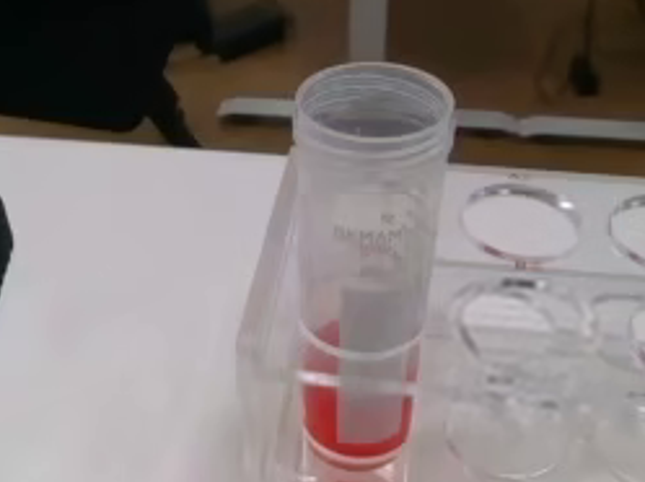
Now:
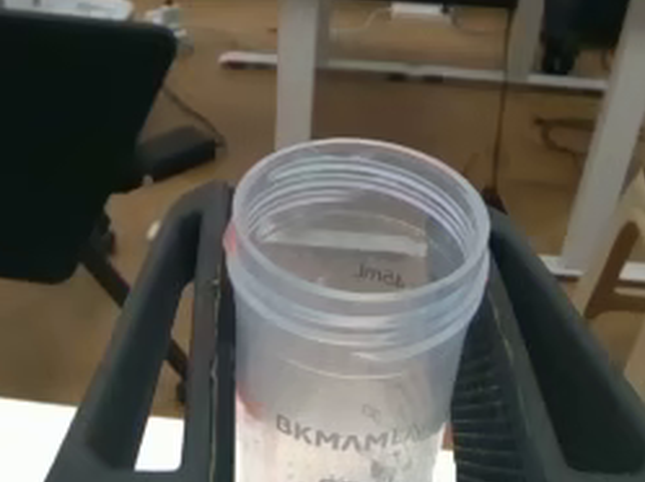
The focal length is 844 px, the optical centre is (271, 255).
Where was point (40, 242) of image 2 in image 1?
[104, 86]
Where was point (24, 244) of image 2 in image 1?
[88, 89]
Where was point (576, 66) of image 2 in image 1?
out of view
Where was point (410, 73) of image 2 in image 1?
out of view
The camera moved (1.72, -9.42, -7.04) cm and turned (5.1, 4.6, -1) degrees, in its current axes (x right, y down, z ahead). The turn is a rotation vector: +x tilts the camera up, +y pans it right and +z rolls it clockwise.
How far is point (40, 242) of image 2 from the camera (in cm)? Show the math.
Match in image 1: (104, 86)
Lens distortion: small
With the camera's turn undone = (104, 86) rotated by (-5.1, -4.6, 1) degrees = (37, 157)
Disparity in y = 157 - 242 = -85 px
Pixels from centre = 157 - 255 = -98 px
Depth = (focal length × move down - pixels from centre × move ahead) / disparity = (844 × (-9.42) - (-98) × (-7.04)) / (-85) = (-7950.48 - 689.92) / (-85) = -8640.4 / (-85) = 101.7 cm
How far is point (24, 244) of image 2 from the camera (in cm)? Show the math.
Match in image 1: (88, 89)
Lens distortion: small
With the camera's turn undone = (88, 89) rotated by (-5.1, -4.6, 1) degrees = (21, 160)
Disparity in y = 160 - 244 = -84 px
Pixels from centre = 160 - 255 = -95 px
Depth = (focal length × move down - pixels from centre × move ahead) / disparity = (844 × (-9.42) - (-95) × (-7.04)) / (-84) = (-7950.48 - 668.8) / (-84) = -8619.28 / (-84) = 102.6 cm
